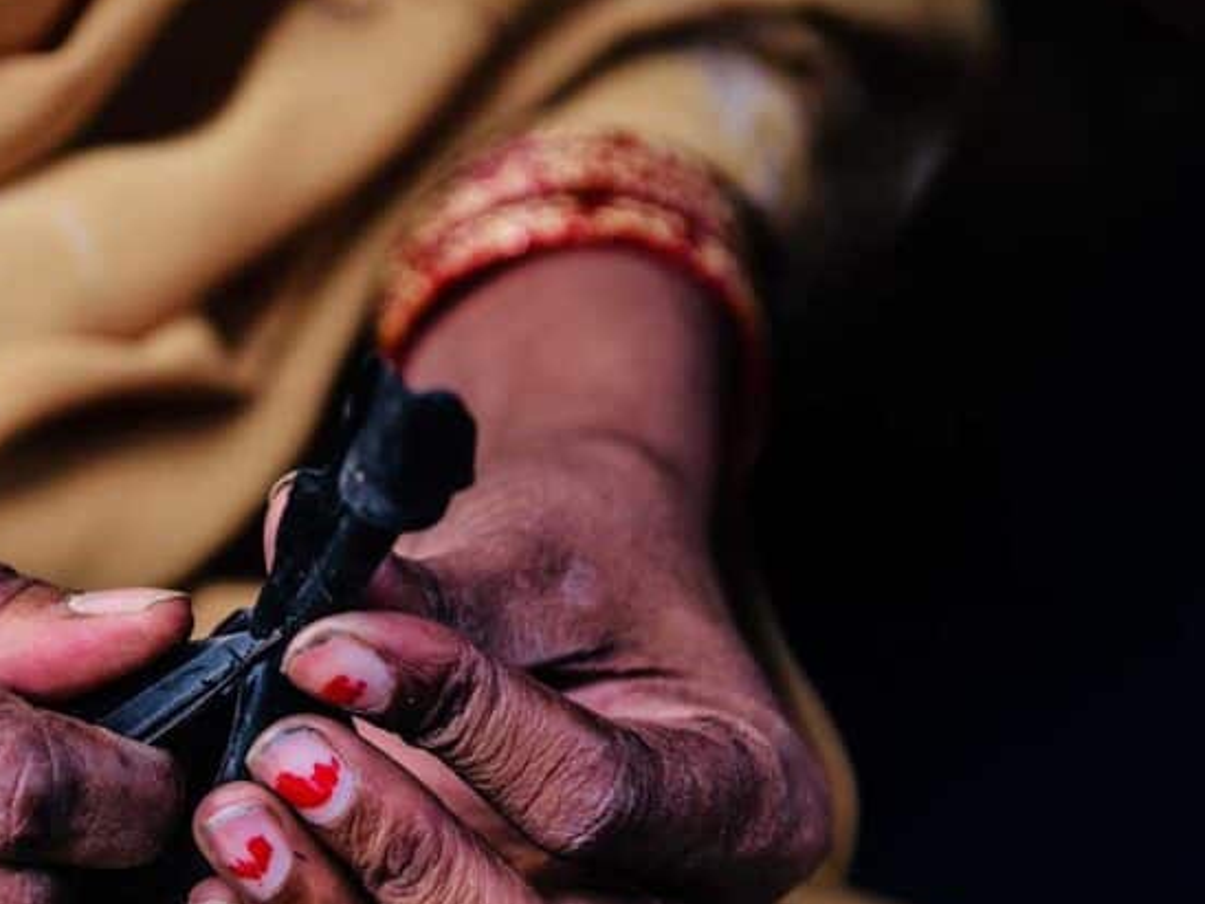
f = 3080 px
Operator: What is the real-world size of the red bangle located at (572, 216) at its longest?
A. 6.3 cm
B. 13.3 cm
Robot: A
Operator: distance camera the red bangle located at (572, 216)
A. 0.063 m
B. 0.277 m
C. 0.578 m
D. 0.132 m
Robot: C
